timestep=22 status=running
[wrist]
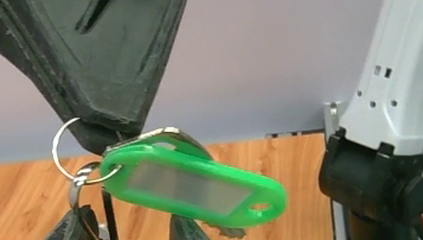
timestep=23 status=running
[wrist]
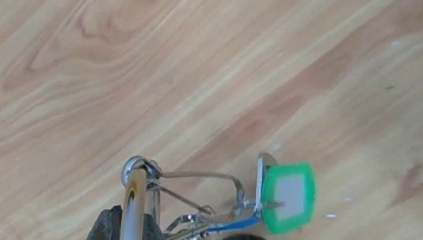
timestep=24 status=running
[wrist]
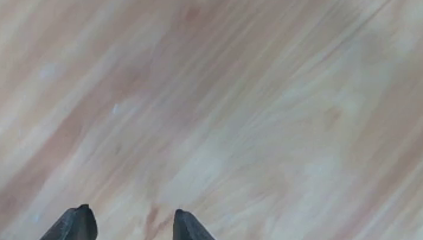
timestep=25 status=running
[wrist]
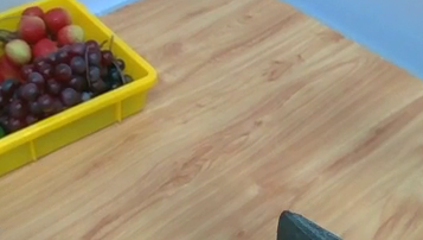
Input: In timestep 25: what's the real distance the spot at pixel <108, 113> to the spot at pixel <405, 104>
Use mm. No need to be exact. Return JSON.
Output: {"value_mm": 420}
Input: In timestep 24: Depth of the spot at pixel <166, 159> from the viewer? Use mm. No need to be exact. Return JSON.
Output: {"value_mm": 263}
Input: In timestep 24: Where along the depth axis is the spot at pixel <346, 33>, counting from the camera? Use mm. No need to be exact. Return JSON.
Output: {"value_mm": 284}
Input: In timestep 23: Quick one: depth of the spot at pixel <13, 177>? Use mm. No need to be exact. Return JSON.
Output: {"value_mm": 291}
